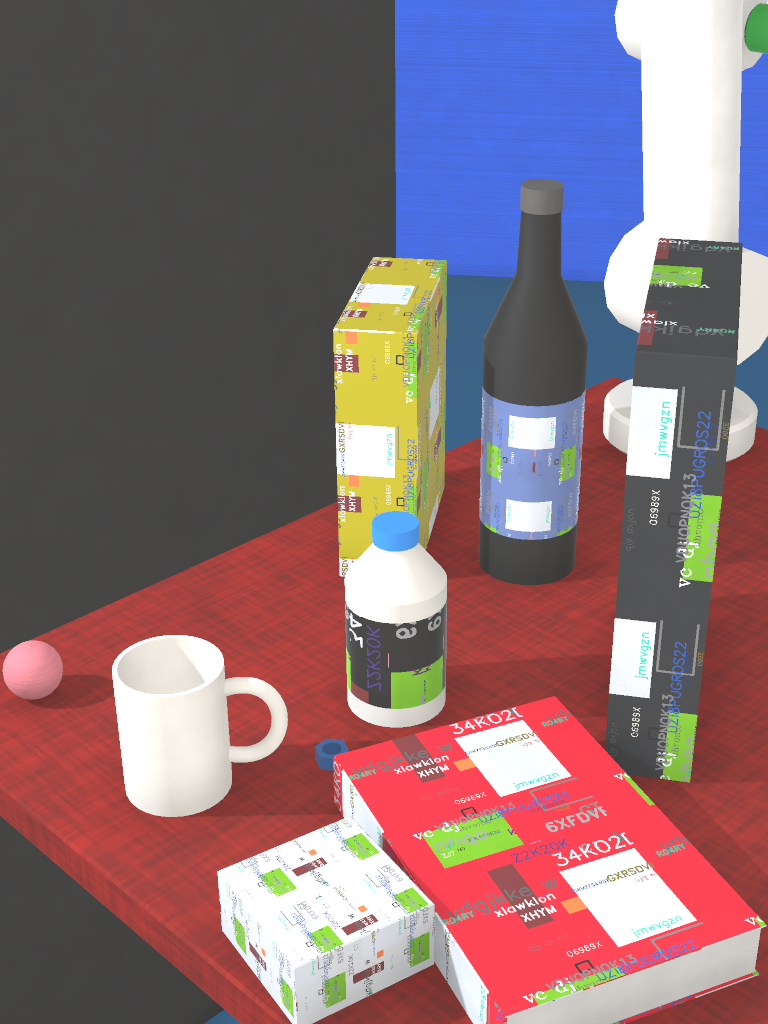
For this image, is the camera closer to the bottle at 533,408 or not, when compared with the book at 547,871? -> No.
I'm trying to figure out if the box at 390,399 or the spot at 606,931 is closer to the camera. Which? Reply in plain English. -> Closer: the spot at 606,931
In terms of depth, which comes first from the camera: the spot at 155,169 or the spot at 556,461? Reply in plain English. -> Should be the spot at 556,461.
